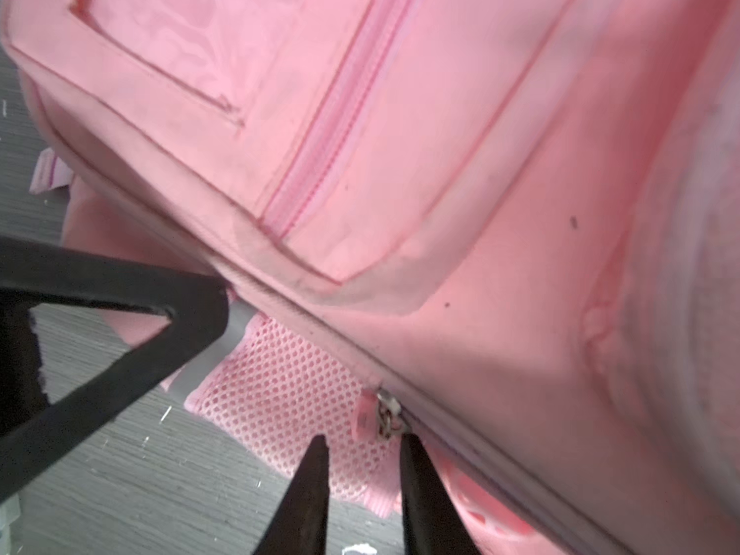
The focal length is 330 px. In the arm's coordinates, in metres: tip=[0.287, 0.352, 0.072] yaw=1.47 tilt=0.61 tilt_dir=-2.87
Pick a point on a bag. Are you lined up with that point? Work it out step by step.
Bag: at (494, 174)
Spot straight below the gripper: (365, 449)
Offset right in the picture: about 0.034 m
Offset up in the picture: about 0.063 m
Picture right, in the arm's axes = (cos(yaw), sin(yaw)) = (cos(1.47), sin(1.47)) = (0.101, 0.995)
Picture up, in the arm's axes = (-sin(yaw), cos(yaw)) = (-0.995, 0.101)
Move = offset right * picture right + offset up * picture up = 0.034 * (0.101, 0.995) + 0.063 * (-0.995, 0.101) = (-0.059, 0.040) m
New position = tip + move = (0.287, 0.352) + (-0.059, 0.040) = (0.228, 0.392) m
Length of the move = sqrt((-0.059)^2 + 0.040^2) = 0.071 m
Lined up (within 0.02 m)? 0.071 >= 0.02, so no
